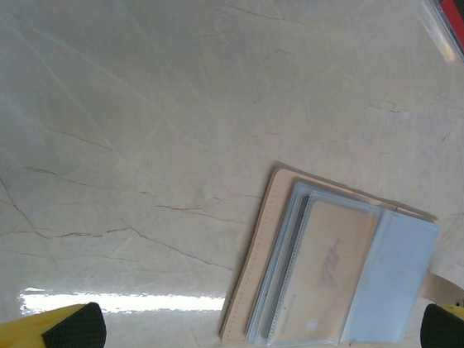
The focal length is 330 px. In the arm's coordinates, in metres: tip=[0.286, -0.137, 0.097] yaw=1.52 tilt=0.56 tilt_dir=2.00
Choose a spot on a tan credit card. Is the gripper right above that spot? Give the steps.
Tan credit card: at (331, 260)
Where the gripper would land: (182, 241)
Error right in the picture ≈ 0.086 m
Error up in the picture ≈ -0.025 m
Picture right, in the arm's axes = (cos(yaw), sin(yaw)) = (cos(1.52), sin(1.52)) = (0.051, 0.999)
Picture up, in the arm's axes = (-sin(yaw), cos(yaw)) = (-0.999, 0.051)
Move = error right × picture right + error up × picture up = 0.086 × (0.051, 0.999) + (-0.025) × (-0.999, 0.051) = (0.029, 0.085) m
New position = tip + move = (0.286, -0.137) + (0.029, 0.085) = (0.315, -0.052) m
Distance to move = √(0.029² + 0.085²) = 0.090 m
Lined up (within 0.02 m)? 0.090 ≥ 0.02, so no
